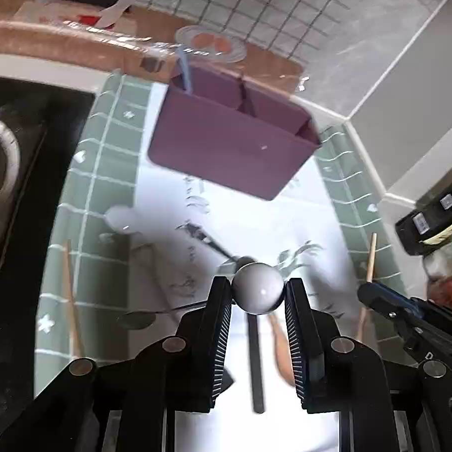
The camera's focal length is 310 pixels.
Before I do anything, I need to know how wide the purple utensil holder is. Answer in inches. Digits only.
7
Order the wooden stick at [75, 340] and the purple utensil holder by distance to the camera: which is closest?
wooden stick
